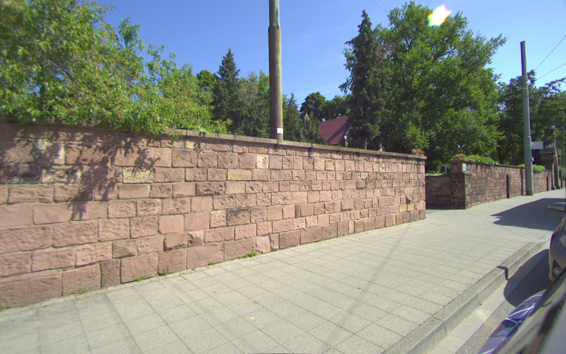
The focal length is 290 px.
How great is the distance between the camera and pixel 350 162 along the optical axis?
6.76m

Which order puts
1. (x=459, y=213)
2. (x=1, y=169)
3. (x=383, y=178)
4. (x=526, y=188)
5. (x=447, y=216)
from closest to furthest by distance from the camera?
(x=1, y=169)
(x=383, y=178)
(x=447, y=216)
(x=459, y=213)
(x=526, y=188)

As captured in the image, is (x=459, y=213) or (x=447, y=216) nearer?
(x=447, y=216)

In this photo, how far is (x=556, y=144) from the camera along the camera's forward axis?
29.9 m

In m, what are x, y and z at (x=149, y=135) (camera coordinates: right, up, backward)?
(-1.58, 0.45, -3.57)

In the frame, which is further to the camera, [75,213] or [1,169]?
[75,213]

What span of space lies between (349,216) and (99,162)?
506 cm

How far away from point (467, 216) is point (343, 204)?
613cm

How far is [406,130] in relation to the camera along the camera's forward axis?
2580 cm

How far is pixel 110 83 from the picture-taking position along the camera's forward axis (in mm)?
3820

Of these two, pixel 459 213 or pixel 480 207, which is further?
pixel 480 207

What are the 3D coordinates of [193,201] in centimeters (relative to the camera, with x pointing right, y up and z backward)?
(-126, -39, -429)

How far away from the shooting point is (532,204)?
519 inches

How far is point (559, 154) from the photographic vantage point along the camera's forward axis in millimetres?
30898

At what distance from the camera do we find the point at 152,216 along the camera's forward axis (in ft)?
12.7

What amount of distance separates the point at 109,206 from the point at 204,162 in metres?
1.37

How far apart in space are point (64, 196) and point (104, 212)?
44 cm

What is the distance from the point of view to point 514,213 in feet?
36.1

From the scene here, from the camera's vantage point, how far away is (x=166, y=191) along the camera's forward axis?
4.01 m

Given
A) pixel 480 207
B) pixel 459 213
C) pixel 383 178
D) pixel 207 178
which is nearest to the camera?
pixel 207 178

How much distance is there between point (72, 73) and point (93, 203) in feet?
4.82

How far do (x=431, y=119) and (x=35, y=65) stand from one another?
33.2 meters

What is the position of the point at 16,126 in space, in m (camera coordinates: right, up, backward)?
(-2.73, 0.47, -3.03)
